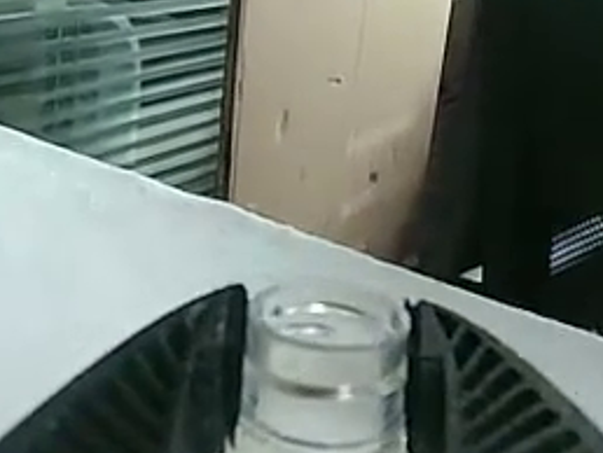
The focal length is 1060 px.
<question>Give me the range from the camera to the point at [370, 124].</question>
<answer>About 135 centimeters.</answer>
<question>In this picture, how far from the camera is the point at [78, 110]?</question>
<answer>Close to 116 centimeters.</answer>
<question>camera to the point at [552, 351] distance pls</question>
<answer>36 centimeters, roughly.</answer>
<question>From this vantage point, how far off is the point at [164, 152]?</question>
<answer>I'd estimate 129 centimeters.</answer>
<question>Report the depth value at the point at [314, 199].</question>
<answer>130 centimeters from the camera.</answer>
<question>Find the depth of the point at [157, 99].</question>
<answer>Its depth is about 126 centimeters.</answer>
